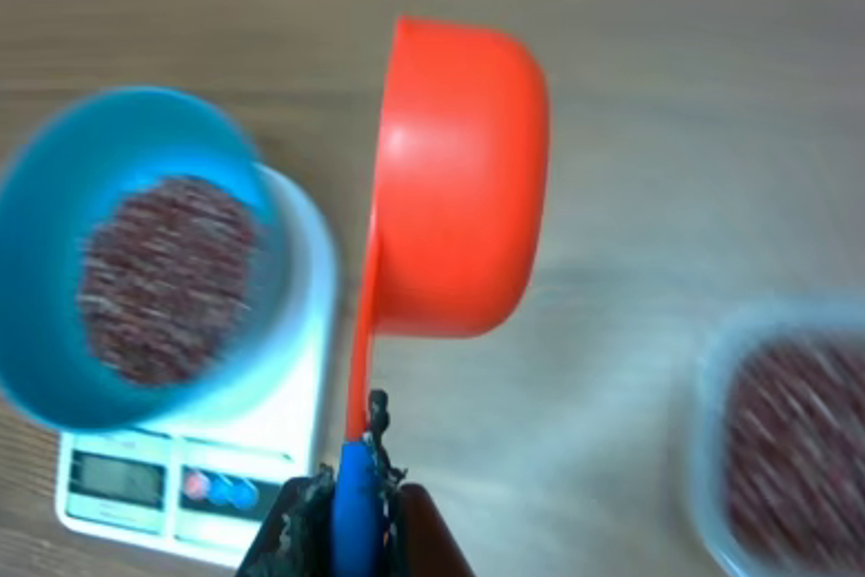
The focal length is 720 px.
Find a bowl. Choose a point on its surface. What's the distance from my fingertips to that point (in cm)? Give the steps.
Where the fingertips would meet: at (376, 521), depth ≈ 9.5 cm
Bowl: at (129, 282), depth ≈ 38.9 cm
Forward = object depth − fingertip depth = 38.9 − 9.5 = 29.4 cm
Right of the fingertips ≈ -13.4 cm
Down from the fingertips ≈ -2.0 cm
Total distance = √(forward² + right² + down²) = √(29.4² + (-13.4)² + (-2.0)²) = 32.4 cm
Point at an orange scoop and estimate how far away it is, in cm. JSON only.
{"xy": [455, 171], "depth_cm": 11.4}
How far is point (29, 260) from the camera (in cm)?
38.7
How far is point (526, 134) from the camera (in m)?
0.117
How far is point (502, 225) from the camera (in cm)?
11.6
